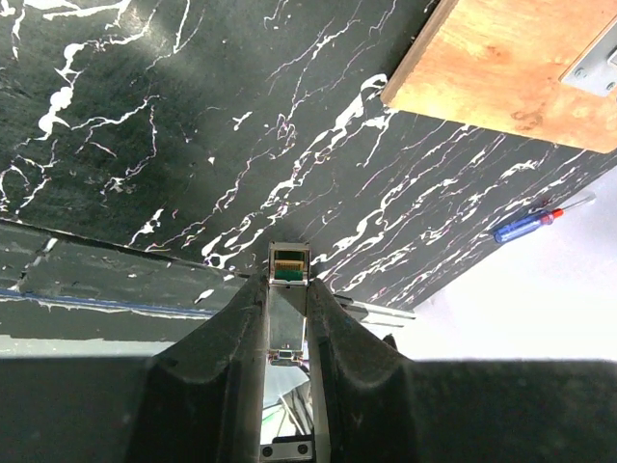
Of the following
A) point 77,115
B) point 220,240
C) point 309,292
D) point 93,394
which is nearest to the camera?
point 93,394

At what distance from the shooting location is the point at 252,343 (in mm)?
90

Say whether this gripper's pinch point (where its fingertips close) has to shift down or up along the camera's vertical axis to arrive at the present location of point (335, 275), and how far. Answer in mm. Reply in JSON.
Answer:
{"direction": "down", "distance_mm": 35}

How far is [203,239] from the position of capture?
342 millimetres

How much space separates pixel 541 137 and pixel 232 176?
1.098ft

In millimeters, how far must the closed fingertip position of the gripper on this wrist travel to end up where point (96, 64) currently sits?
146

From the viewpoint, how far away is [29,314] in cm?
31.3

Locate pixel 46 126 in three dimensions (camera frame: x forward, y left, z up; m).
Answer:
(0.209, 0.135, 0.054)

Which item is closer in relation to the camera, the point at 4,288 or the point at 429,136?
the point at 4,288

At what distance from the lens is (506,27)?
28.8cm

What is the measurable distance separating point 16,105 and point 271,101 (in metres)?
0.137

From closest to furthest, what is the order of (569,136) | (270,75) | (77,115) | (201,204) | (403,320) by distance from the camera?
1. (77,115)
2. (270,75)
3. (201,204)
4. (569,136)
5. (403,320)

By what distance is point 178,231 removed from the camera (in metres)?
0.320

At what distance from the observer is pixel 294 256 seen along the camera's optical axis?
0.147 metres

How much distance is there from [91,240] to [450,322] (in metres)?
0.660

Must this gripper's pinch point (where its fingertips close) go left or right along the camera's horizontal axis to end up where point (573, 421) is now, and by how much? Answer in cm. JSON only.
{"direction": "right", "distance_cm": 2.8}

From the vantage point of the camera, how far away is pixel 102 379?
0.105 feet

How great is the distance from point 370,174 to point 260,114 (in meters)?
0.141

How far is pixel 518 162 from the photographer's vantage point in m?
0.494

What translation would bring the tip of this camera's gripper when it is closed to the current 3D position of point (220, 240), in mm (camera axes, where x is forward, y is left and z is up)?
(205, 67, 11)

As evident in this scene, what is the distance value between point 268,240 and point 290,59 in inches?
7.15

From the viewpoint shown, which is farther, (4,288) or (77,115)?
(4,288)

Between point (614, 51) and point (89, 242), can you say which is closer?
point (89, 242)

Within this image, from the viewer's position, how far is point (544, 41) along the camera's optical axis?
0.318 meters

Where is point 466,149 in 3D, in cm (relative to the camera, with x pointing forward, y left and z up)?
(41.7, -15.5, 8.0)

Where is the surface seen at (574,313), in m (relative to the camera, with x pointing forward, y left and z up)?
(0.673, -0.422, -0.130)

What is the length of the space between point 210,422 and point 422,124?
34.2 centimetres
